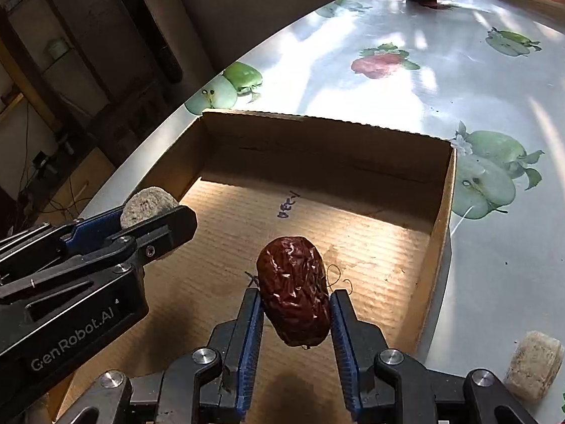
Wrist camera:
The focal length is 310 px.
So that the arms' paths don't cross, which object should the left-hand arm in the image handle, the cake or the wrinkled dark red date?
the cake

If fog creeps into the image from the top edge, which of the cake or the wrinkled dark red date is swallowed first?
the cake

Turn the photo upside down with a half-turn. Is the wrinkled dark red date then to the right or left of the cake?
left

